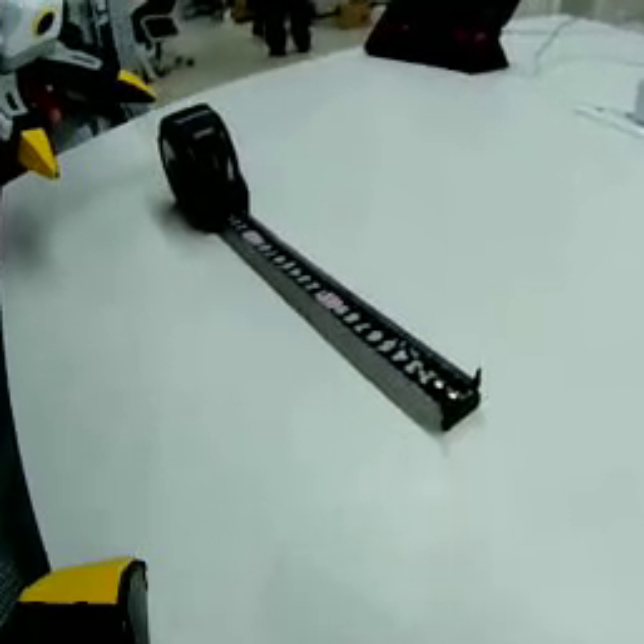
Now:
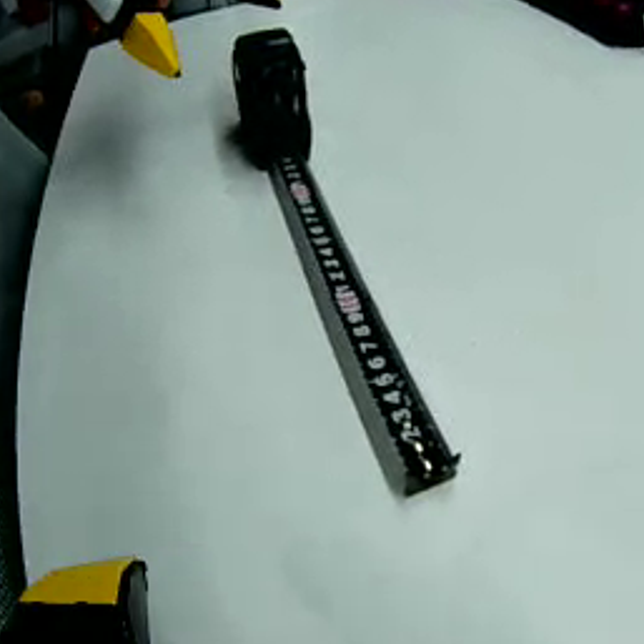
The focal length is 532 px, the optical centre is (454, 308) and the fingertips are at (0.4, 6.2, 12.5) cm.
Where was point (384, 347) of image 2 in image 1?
[377, 323]
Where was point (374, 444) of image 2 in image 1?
[395, 400]
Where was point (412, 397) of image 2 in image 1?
[418, 350]
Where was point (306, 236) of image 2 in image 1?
[272, 267]
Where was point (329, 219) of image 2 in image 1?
[286, 248]
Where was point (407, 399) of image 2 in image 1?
[414, 353]
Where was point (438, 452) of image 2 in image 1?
[458, 382]
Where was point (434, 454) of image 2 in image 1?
[456, 384]
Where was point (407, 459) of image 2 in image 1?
[432, 395]
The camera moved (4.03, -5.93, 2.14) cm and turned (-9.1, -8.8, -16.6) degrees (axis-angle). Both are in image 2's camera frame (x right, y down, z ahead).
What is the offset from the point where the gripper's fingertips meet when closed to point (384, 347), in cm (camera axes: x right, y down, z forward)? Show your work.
Same point in image 1: (377, 323)
Lens distortion: small
Without the rotation = (377, 323) rotated by (9.1, 8.8, 16.6) degrees = (469, 228)
Shift in y = 228 - 347 = -119 px
Pixels from centre = 228 - 308 = -80 px
Depth = (focal length * move down - pixels from centre * move ahead) / shift = (532 * (-5.93) - (-80) * 2.14) / (-119) = (-3154.76 - (-171.2)) / (-119) = -2983.56 / (-119) = 25.1 cm
Right of the camera = (x - centre x) * depth / focal length = (384 - 454) * 25.1 / 532 = -3.3 cm
Down from the camera = (y - centre y) * depth / focal length = (347 - 308) * 25.1 / 532 = 1.8 cm
From the fingertips = (right, down, depth) - fingertips = (-3.3, 1.8, 25.1) - (0.4, 6.2, 12.5) = (-3.7, -4.4, 12.6) cm
Would the fingertips close on that exact spot? no
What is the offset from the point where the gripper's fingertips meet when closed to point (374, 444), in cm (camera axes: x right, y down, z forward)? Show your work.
Same point in image 1: (395, 400)
Lens distortion: small
Without the rotation = (395, 400) rotated by (9.1, 8.8, 16.6) degrees = (465, 307)
Shift in y = 307 - 444 = -137 px
Pixels from centre = 307 - 308 = -1 px
Depth = (focal length * move down - pixels from centre * move ahead) / shift = (532 * (-5.93) - (-1) * 2.14) / (-137) = (-3154.76 - (-2.14)) / (-137) = -3152.62 / (-137) = 23.0 cm
Right of the camera: about -3.5 cm
Down from the camera: about 6.1 cm
From the fingertips = (right, down, depth) - fingertips = (-3.5, 6.1, 23.0) - (0.4, 6.2, 12.5) = (-3.9, -0.1, 10.5) cm
Would the fingertips close on that exact spot? no
